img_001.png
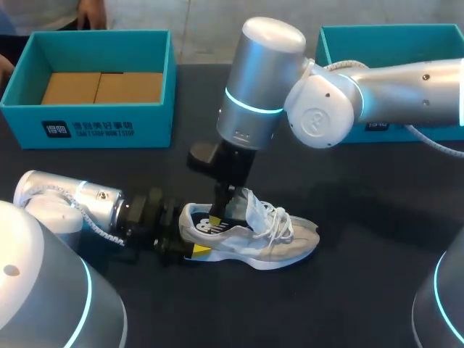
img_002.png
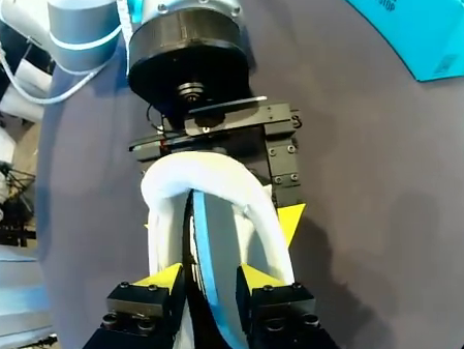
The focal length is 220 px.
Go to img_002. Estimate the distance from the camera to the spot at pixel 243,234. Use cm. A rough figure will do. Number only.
13

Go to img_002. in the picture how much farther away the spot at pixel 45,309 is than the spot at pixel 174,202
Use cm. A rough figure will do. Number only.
25

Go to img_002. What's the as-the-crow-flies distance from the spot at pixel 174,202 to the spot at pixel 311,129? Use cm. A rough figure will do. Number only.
15

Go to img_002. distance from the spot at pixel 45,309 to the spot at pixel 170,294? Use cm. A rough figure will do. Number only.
69

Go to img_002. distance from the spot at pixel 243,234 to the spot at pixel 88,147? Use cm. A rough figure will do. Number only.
27

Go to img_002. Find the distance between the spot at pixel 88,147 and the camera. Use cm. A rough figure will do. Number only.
27

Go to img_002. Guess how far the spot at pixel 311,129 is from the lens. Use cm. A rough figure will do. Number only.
20

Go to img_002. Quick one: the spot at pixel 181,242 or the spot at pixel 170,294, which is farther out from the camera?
spot at pixel 181,242

